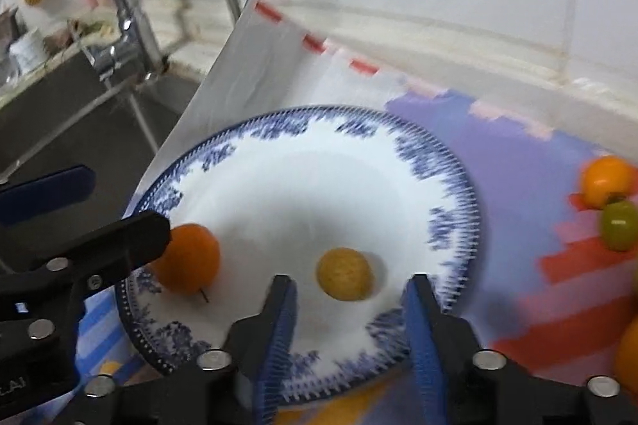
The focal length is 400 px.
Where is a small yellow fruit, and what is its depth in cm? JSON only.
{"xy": [342, 272], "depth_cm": 18.4}
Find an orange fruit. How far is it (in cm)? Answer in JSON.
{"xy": [189, 263], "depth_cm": 18.7}
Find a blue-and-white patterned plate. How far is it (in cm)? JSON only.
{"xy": [288, 185], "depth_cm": 26.0}
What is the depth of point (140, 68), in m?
0.479
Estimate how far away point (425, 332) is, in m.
0.084
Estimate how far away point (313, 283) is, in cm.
20.2
